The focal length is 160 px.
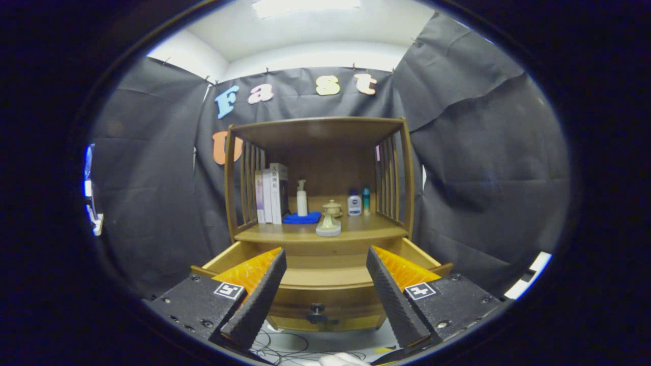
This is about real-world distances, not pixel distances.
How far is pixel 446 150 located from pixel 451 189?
251mm

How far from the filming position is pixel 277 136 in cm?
54.8

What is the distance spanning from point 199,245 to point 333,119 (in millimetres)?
1402

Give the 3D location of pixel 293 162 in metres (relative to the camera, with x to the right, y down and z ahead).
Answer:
(-0.176, -0.128, 0.772)

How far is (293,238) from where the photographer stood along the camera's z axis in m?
0.451

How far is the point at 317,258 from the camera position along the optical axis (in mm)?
522

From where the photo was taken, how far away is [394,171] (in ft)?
1.807

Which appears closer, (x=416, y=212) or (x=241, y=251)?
(x=241, y=251)

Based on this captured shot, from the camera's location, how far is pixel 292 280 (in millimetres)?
382

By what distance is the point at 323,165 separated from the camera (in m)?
0.776

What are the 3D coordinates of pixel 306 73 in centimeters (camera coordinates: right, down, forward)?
(-21.4, -116.0, 112.3)

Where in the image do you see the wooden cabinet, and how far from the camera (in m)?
[317,152], 0.775 m

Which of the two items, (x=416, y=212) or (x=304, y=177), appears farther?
(x=416, y=212)

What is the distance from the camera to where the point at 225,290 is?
0.181 ft

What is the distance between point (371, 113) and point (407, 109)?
300 mm

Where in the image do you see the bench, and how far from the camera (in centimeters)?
(356, 231), 49.9 centimeters

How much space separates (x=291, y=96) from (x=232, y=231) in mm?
1196

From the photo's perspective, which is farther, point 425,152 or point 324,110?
point 324,110

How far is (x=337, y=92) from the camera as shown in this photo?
44.54 inches
